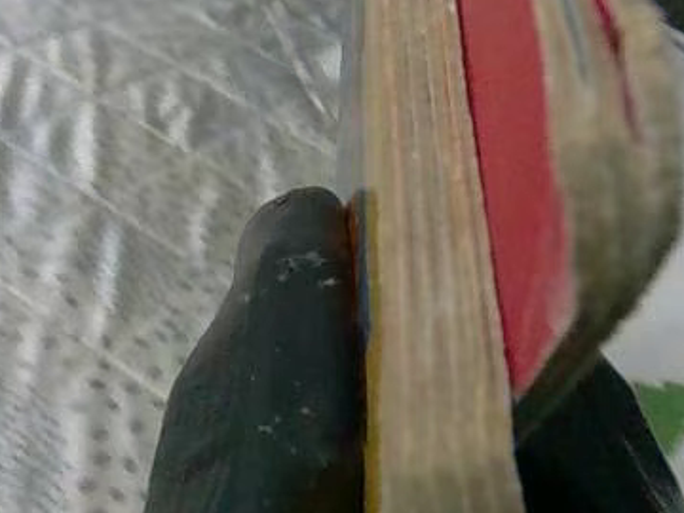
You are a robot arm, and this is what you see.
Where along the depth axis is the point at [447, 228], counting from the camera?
6.8 cm.
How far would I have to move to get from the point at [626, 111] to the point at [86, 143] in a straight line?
Straight line: 54.3 cm.
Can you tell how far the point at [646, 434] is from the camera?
That's 7.2 cm.
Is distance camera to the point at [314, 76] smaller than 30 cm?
nope
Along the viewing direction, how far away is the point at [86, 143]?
I'd estimate 55.7 cm.
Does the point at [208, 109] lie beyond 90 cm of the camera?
nope
